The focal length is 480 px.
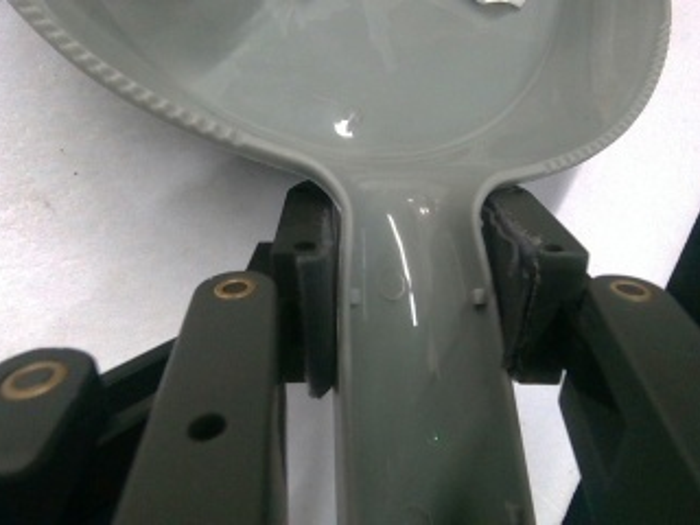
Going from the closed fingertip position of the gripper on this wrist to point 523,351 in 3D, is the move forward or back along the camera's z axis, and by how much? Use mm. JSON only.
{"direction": "back", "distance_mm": 25}

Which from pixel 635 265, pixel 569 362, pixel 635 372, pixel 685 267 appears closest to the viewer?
pixel 635 372

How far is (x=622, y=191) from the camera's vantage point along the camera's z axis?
154 mm

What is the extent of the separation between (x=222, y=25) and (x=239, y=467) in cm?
11.2

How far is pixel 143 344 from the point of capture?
0.367 ft

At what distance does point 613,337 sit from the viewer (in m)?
0.066

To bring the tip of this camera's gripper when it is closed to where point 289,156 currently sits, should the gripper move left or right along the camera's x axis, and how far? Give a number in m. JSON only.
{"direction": "left", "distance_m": 0.022}

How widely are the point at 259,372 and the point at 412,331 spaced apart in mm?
34

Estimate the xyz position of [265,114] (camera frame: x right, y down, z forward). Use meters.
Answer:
(-0.021, -0.037, 0.121)

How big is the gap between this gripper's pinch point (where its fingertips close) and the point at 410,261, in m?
0.017

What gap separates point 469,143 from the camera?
0.418 ft

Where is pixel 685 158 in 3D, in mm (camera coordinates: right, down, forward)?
(121, -38, 164)

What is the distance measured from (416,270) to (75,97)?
0.095 m

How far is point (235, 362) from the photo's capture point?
0.209ft

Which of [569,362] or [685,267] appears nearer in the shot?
[569,362]

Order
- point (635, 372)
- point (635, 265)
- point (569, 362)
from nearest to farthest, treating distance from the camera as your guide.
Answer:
point (635, 372) < point (569, 362) < point (635, 265)

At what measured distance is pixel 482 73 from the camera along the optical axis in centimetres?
14.0

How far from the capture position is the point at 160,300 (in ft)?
0.376

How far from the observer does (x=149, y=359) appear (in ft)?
0.250

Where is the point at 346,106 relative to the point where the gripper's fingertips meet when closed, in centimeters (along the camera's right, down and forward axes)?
(-1.1, -3.7, 2.0)

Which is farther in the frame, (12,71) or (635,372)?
(12,71)

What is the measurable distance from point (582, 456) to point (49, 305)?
113 mm

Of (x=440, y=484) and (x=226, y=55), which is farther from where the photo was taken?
(x=226, y=55)

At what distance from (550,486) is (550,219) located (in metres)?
0.083

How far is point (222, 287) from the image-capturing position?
3.15 inches

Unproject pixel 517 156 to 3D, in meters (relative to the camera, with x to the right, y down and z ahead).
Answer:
(0.041, -0.026, 0.115)

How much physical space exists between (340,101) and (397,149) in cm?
2.0
